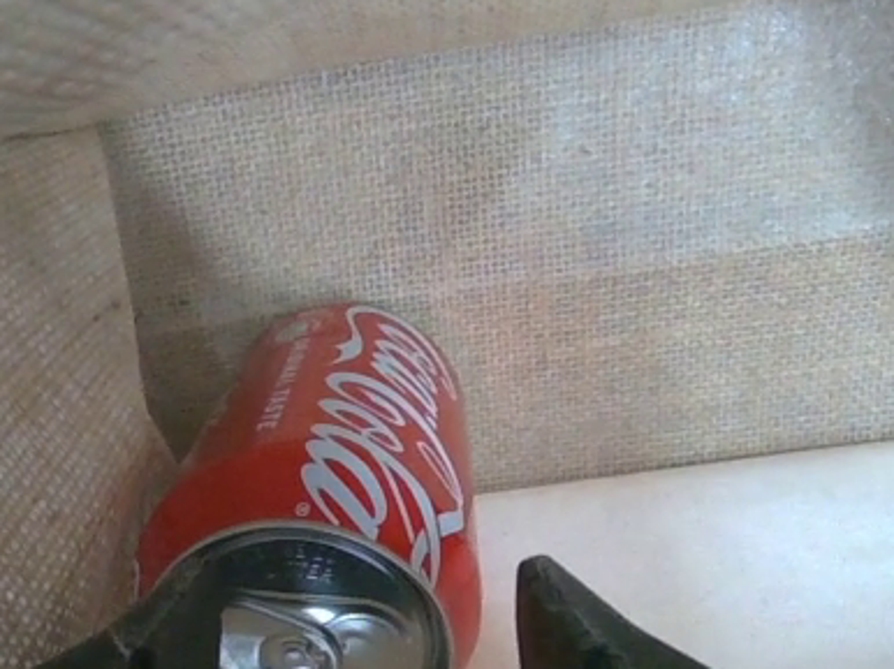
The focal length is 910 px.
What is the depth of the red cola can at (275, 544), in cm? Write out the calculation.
Physical size: about 5.9 cm
Edge pixels: (136, 556), (473, 527)
Size in pixels = sqrt((473 - 136)^2 + (556 - 527)^2) = 338 px
Depth = focal length * physical size / size in pixels = 910 * 5.9 / 338 = 15.9 cm
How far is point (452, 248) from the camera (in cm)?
23.3
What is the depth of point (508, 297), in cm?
23.8
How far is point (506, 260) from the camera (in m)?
0.234
